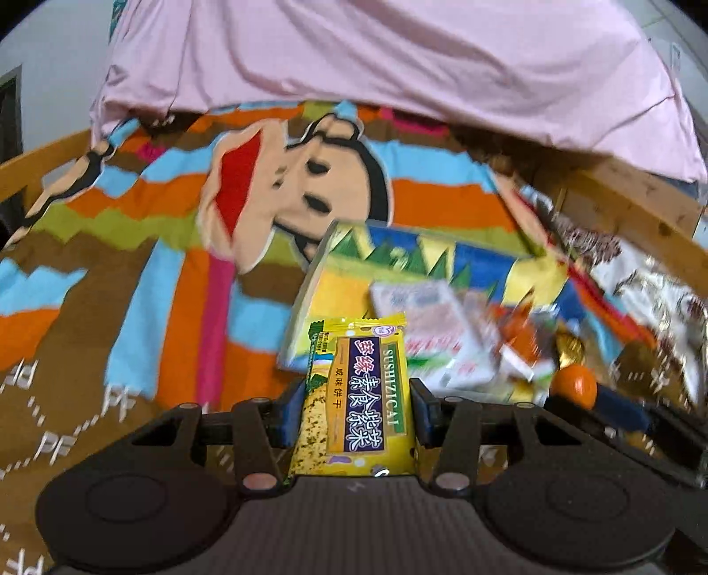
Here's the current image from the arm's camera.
Pixel (366, 306) or pixel (340, 467), farther from camera? Reply in plain English. Comparing pixel (340, 467) and pixel (366, 306), the more distant object is pixel (366, 306).
Is pixel (449, 350) nearer the camera than pixel (311, 215), or is it the reverse? Reply in plain English. Comparing pixel (449, 350) and pixel (311, 215), the smaller distance from the camera belongs to pixel (449, 350).
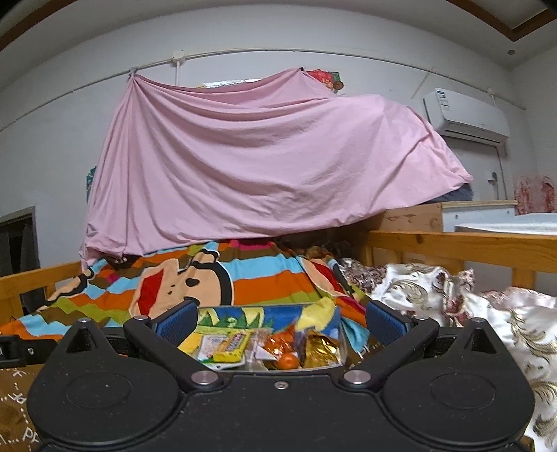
Pixel (390, 133) or pixel (197, 94), farther from camera? Reply in plain English. Comparing pixel (197, 94) and pixel (390, 133), the more distant object is pixel (197, 94).
Is pixel (367, 246) nearer the camera than pixel (271, 97), or is it the reverse? Reply in plain English. Comparing pixel (367, 246) and pixel (271, 97), the smaller distance from the camera belongs to pixel (367, 246).
